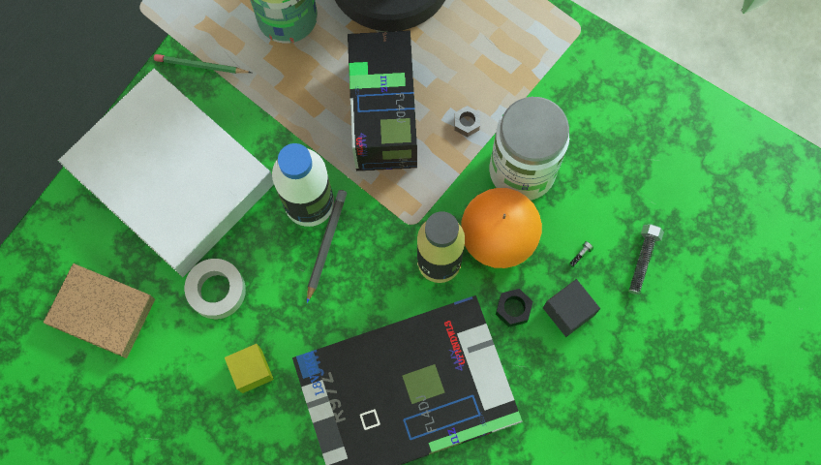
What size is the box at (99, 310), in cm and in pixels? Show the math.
Actual size ≈ 8.9 cm
Edges: (58, 293), (141, 327)
Size in the image = √((141 − 58)² + (327 − 293)²) = 90 px
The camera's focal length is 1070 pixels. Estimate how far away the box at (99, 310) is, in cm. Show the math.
Distance = focal length × actual size / size in the image = 1070 × 8.9 / 90 = 105.8 cm
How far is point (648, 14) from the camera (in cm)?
194.5
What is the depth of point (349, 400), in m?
1.025
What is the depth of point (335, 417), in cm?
102.1
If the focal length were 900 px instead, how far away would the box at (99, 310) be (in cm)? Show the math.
Distance = focal length × actual size / size in the image = 900 × 8.9 / 90 = 89.0 cm
